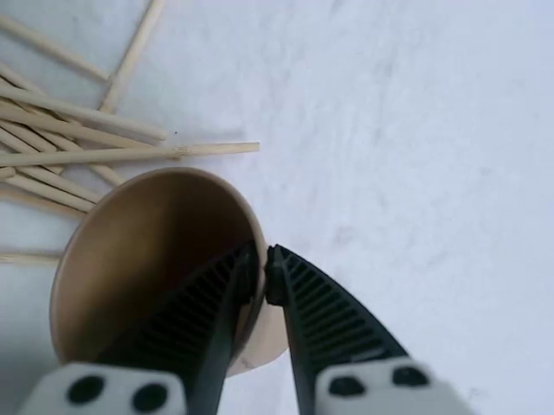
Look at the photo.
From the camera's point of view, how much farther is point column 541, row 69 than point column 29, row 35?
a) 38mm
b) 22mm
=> a
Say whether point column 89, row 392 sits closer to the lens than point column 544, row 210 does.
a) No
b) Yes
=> b
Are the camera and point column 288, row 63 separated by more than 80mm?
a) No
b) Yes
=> b
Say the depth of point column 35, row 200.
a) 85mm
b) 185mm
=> b
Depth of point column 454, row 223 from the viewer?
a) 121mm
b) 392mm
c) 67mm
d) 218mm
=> d
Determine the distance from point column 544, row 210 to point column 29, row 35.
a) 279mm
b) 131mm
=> a
